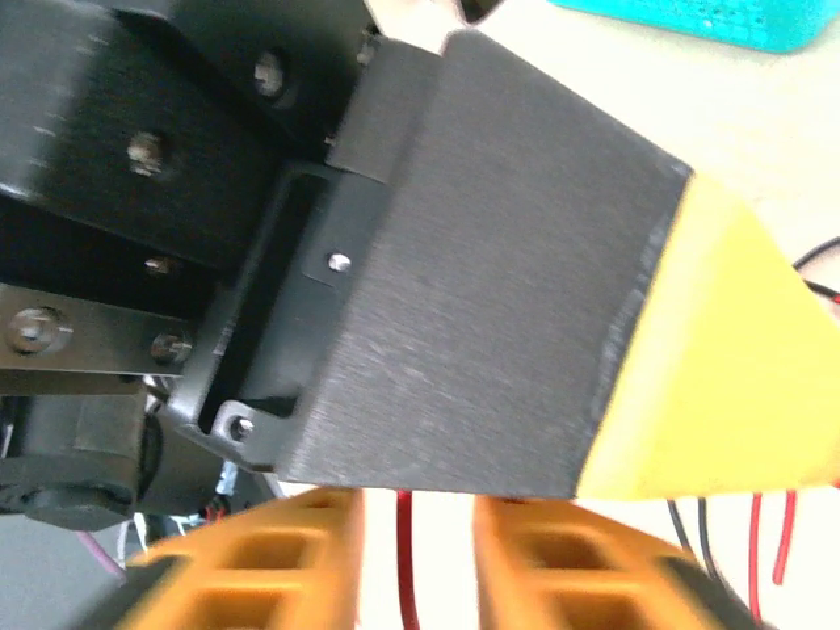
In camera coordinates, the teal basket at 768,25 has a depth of 27 centimeters.
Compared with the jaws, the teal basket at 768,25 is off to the right.
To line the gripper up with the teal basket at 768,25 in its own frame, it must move 9 centimeters up.
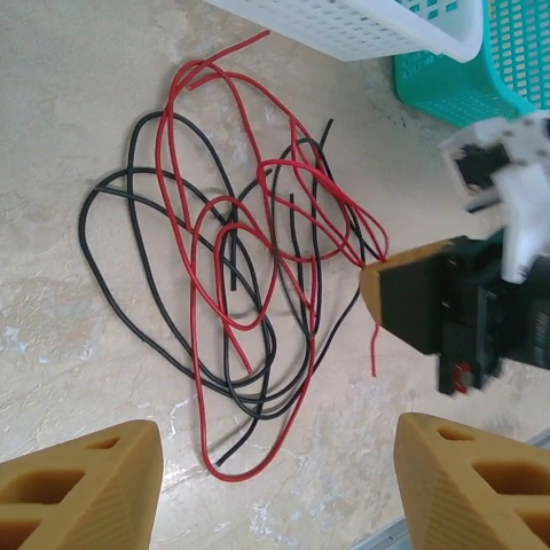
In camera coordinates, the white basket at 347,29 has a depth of 30 centimeters.
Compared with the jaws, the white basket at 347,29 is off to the right.
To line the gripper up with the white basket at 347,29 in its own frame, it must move 9 centimeters up.
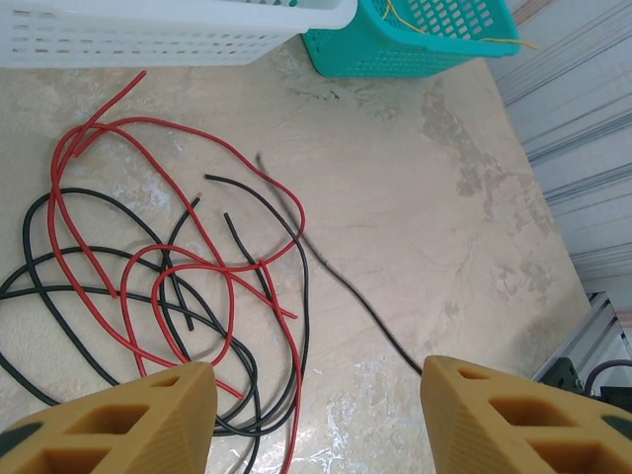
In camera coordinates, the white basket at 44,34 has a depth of 20 centimeters.
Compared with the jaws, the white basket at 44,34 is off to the left.
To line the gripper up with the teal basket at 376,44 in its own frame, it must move 7 centimeters up.
